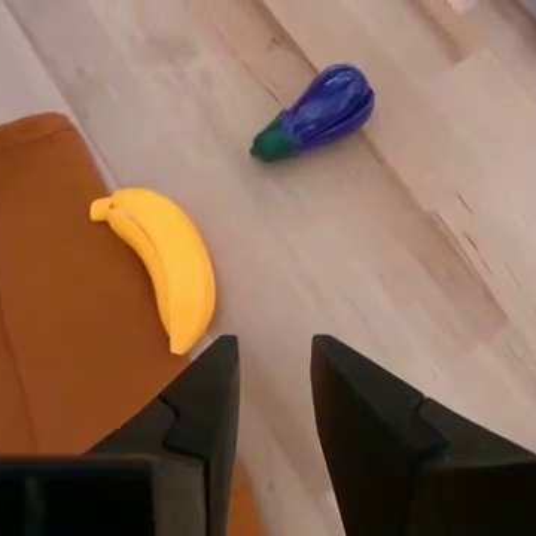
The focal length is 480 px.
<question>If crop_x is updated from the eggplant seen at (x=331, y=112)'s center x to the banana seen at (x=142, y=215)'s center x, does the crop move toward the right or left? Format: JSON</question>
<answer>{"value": "left"}</answer>
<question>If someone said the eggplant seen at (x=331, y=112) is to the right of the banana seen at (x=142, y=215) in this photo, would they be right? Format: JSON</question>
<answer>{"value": "yes"}</answer>
